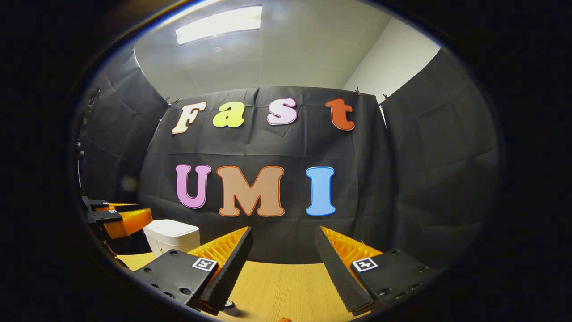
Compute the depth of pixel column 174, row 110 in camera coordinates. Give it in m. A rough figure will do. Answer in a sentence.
Measured from the camera, pixel column 174, row 110 is 1.03 meters away.

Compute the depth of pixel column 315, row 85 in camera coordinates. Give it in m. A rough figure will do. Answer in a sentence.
Measured from the camera, pixel column 315, row 85 is 2.12 meters away.

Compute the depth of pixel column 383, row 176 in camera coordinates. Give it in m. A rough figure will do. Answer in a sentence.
Measured from the camera, pixel column 383, row 176 is 0.77 meters away.

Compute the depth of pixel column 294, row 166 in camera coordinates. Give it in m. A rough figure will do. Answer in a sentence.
Measured from the camera, pixel column 294, row 166 is 0.82 meters away.

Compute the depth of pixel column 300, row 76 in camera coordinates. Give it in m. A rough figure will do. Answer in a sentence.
Measured from the camera, pixel column 300, row 76 is 1.93 meters away.

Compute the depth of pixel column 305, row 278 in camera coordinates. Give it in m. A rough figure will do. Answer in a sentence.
Measured from the camera, pixel column 305, row 278 is 0.57 meters away.

